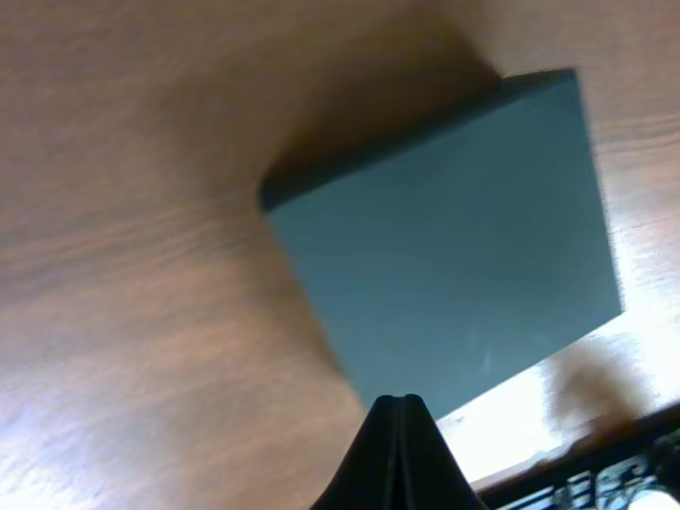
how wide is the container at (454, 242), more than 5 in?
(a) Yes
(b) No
a
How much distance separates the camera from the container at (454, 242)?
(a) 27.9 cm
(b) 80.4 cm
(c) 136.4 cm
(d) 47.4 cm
a
